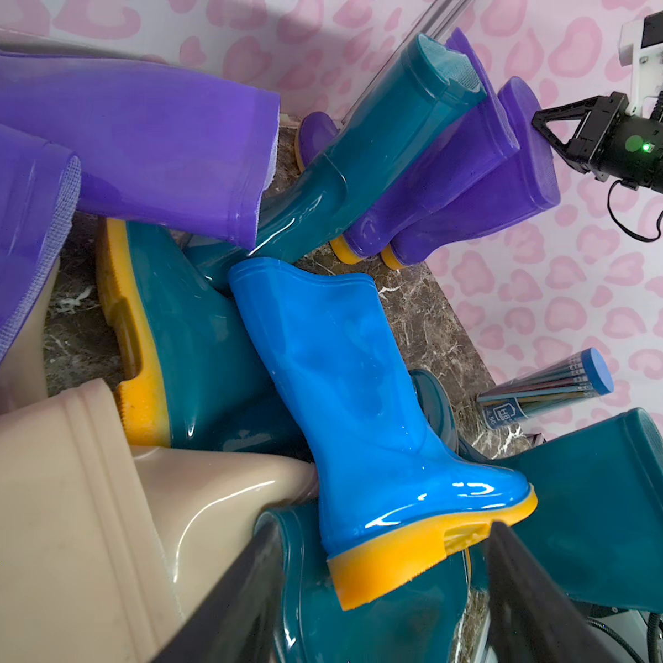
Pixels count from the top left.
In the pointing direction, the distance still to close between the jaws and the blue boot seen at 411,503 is 0.12m.
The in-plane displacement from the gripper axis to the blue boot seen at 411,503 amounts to 0.02m to the right and 0.13m down.
